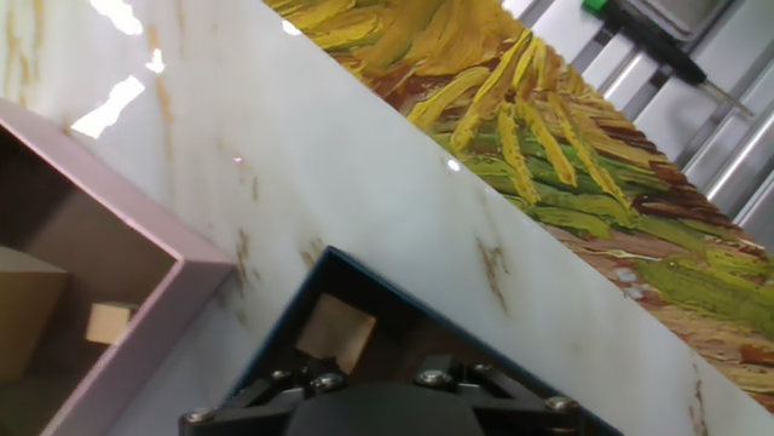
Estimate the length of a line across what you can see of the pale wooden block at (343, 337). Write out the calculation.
Actual size ~ 3.2 cm
Edge pixels: (309, 320), (363, 347)
Size in pixels = sqrt((363 - 309)**2 + (347 - 320)**2) = 60 px
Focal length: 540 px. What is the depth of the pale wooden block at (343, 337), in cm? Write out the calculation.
Depth = focal length * actual size / size in pixels = 540 * 3.2 / 60 = 28.8 cm
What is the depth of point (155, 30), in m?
0.321
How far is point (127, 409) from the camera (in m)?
0.298
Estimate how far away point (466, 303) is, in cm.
30.1
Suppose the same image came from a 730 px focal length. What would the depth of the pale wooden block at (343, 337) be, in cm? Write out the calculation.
Depth = focal length * actual size / size in pixels = 730 * 3.2 / 60 = 38.9 cm
